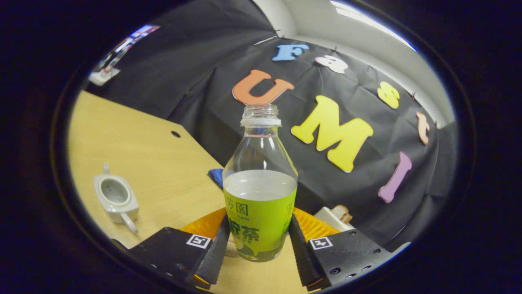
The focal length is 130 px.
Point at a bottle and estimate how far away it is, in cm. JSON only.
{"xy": [259, 172], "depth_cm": 9.3}
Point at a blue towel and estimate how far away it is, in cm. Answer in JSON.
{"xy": [214, 172], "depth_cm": 44.3}
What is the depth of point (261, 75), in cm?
75.4
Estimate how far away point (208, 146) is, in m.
0.693
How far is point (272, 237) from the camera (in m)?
0.095
